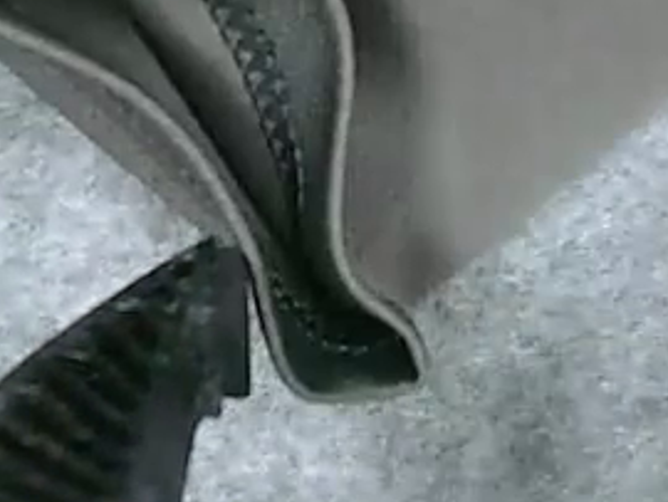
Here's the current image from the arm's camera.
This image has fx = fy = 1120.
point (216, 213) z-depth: 13 centimetres
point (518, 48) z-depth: 14 centimetres
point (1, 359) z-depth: 16 centimetres
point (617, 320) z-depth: 16 centimetres
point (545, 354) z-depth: 16 centimetres
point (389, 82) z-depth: 14 centimetres
